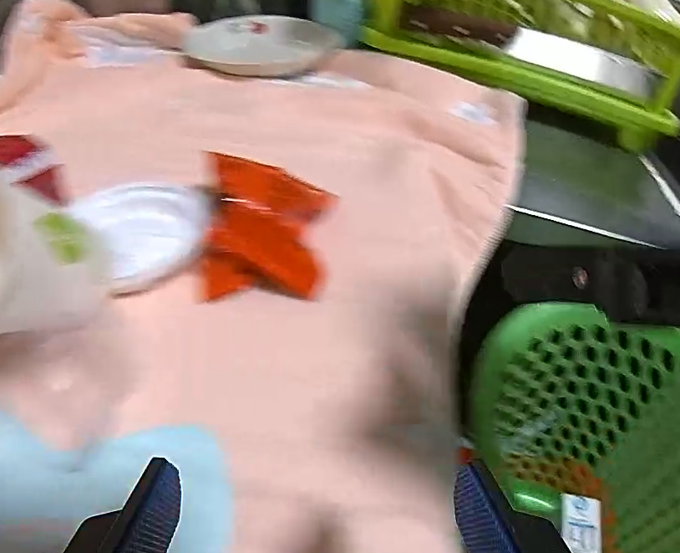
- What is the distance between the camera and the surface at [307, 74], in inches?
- The surface at [307, 74] is at a depth of 21.9 in.
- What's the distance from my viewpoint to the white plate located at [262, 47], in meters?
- The white plate located at [262, 47] sits 0.589 m from the camera.
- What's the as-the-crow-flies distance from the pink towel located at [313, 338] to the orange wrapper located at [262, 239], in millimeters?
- The distance from the pink towel located at [313, 338] to the orange wrapper located at [262, 239] is 55 mm.
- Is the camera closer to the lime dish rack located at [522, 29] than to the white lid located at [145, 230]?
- no
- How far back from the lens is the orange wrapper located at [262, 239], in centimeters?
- Seen from the camera, the orange wrapper located at [262, 239] lies at a depth of 25.3 cm.
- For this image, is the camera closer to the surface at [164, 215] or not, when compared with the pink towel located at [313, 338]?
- no
